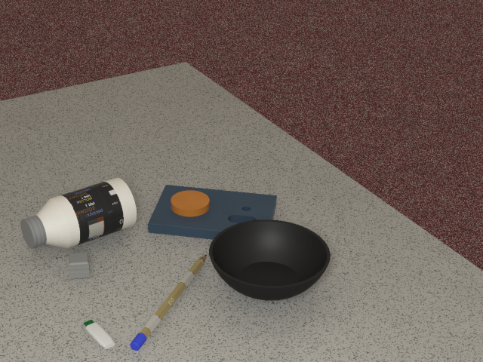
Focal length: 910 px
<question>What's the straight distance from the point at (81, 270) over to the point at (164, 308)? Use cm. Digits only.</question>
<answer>10</answer>
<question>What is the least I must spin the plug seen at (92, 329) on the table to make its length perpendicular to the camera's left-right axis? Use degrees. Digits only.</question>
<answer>37</answer>
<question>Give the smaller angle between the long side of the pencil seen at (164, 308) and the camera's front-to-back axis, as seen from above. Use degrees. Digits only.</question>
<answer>21</answer>
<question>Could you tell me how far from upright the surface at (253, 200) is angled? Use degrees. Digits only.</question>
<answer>90</answer>
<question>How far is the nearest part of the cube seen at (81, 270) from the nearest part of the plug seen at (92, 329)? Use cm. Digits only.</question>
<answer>7</answer>
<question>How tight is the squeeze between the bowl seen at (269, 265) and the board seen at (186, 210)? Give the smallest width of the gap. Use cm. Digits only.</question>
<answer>2</answer>
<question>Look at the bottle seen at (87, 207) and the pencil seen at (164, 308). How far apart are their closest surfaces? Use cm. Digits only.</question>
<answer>8</answer>
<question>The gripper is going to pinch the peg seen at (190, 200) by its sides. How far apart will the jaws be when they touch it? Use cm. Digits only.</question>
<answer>4</answer>
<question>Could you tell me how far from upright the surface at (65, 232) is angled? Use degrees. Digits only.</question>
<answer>7</answer>
